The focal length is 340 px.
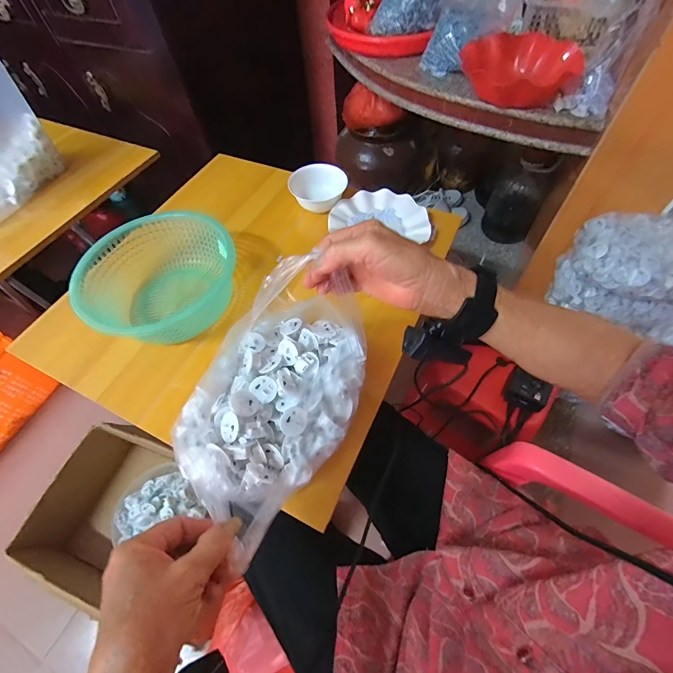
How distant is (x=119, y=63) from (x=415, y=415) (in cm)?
113.3

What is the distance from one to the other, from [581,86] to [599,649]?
0.894 m

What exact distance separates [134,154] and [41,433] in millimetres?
881

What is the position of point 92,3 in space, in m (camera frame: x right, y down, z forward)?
(-0.513, -0.701, 0.726)

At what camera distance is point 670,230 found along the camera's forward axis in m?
0.634

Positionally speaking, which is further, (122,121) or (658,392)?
(122,121)

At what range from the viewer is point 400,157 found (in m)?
1.252

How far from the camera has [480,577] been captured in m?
0.360

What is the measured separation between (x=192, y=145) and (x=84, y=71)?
1.004 feet

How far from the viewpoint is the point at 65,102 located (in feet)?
3.563

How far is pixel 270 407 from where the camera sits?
41.7 centimetres

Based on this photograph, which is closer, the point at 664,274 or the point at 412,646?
the point at 412,646

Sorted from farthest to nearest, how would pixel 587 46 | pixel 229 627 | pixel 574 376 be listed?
pixel 587 46
pixel 229 627
pixel 574 376

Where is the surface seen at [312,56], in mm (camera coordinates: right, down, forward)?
(-83, -954, 1174)

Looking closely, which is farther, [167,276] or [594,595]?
[167,276]

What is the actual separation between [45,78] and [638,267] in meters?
1.652

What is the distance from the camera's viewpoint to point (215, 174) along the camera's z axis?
80.2cm

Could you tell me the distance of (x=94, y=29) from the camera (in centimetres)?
77.8

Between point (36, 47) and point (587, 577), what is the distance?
1669mm

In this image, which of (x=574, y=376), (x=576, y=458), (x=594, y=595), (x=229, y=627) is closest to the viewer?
(x=594, y=595)

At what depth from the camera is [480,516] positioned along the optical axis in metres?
0.455

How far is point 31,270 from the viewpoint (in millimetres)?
1082

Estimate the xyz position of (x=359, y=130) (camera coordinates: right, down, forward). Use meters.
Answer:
(0.079, -0.698, 1.169)
